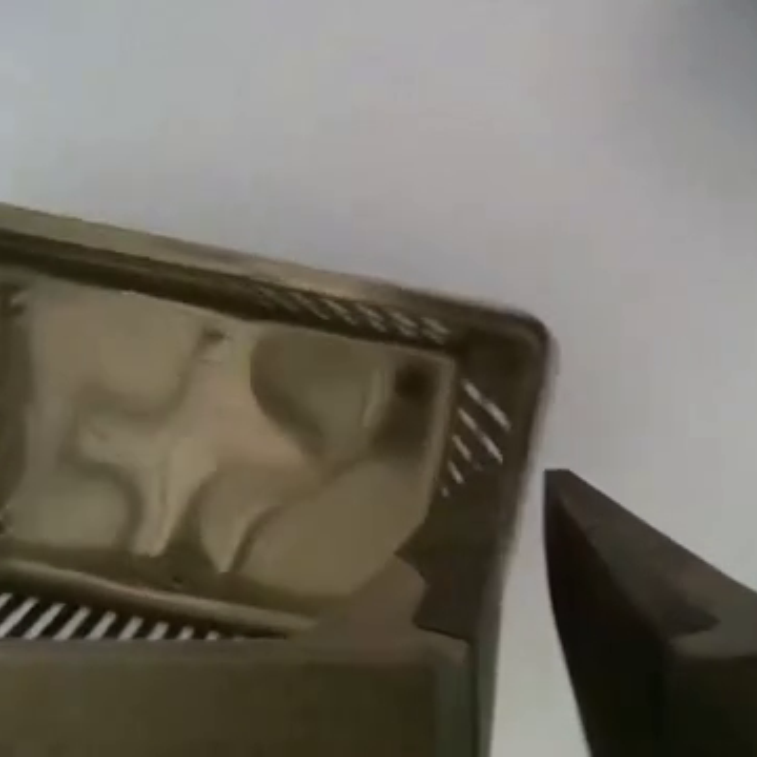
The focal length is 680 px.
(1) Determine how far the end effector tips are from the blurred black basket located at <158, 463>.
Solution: ~0.098 metres.
